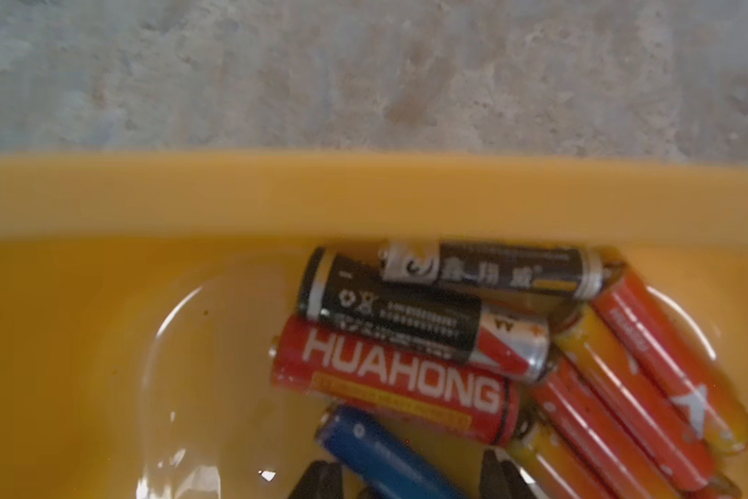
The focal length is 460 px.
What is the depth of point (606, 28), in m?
0.09
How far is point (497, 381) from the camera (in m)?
0.09
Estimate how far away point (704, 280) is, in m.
0.09
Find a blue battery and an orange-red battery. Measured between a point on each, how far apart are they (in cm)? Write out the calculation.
Blue battery: pixel (353, 437), depth ≈ 8.8 cm
Orange-red battery: pixel (624, 304), depth ≈ 8.8 cm
Difference across the image ≈ 5.7 cm
Depth difference = 8.8 − 8.8 = 0.0 cm
Total distance = √(difference across the image² + depth difference²) = √(5.7² + 0.0²) = 5.7 cm
